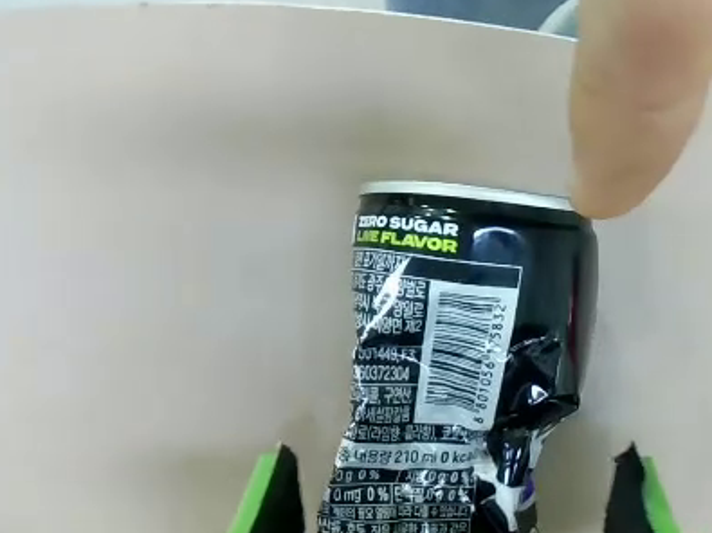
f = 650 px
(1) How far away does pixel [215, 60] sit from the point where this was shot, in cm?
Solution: Approx. 16.4 centimeters.
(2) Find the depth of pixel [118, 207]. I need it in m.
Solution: Approx. 0.164 meters.
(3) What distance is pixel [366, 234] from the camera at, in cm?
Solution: Approx. 11.9 centimeters.
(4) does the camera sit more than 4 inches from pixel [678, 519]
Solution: Yes.
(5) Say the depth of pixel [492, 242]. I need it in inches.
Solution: Approx. 4.4 inches.
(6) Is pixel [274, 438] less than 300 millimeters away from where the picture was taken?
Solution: Yes.
